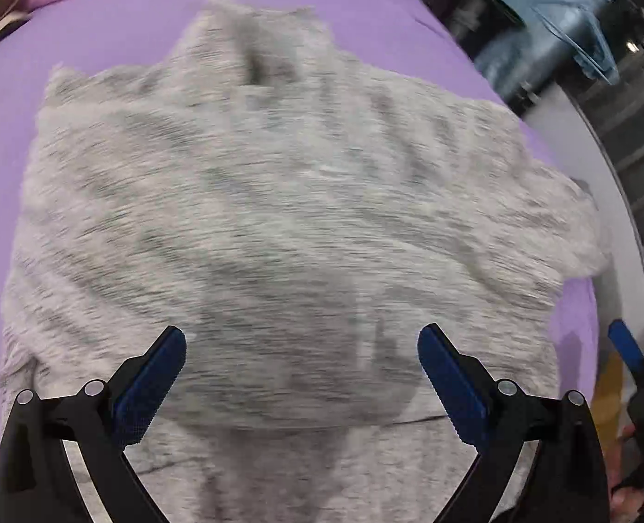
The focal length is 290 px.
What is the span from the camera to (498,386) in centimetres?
7.6

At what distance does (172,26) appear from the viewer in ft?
0.973

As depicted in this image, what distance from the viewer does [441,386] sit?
0.102 meters

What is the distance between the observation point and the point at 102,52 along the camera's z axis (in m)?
0.245

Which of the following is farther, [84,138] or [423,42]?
[423,42]

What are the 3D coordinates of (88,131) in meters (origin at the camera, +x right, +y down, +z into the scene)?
(-0.214, -0.121, 0.179)

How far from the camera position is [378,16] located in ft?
1.397

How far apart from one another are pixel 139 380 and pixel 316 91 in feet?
0.943

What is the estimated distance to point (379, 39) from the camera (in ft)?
1.286

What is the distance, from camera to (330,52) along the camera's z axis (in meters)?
0.285

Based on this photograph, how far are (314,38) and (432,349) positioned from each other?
14.39 inches

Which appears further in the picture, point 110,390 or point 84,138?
point 84,138

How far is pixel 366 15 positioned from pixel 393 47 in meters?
0.130

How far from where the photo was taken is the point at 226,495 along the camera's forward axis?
0.146m

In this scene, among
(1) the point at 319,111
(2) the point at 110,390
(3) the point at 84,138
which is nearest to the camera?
(2) the point at 110,390

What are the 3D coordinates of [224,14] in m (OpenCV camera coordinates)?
(-0.100, -0.272, 0.213)

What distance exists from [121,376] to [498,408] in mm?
117

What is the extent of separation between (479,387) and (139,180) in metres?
0.240

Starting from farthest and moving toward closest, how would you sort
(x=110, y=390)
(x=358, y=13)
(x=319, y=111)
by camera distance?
(x=358, y=13)
(x=319, y=111)
(x=110, y=390)

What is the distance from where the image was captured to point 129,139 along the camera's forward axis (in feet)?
0.602

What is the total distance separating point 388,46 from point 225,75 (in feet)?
1.074

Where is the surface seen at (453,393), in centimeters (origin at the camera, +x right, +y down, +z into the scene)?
(4.9, 4.8, 8.9)

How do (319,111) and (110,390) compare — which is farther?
(319,111)
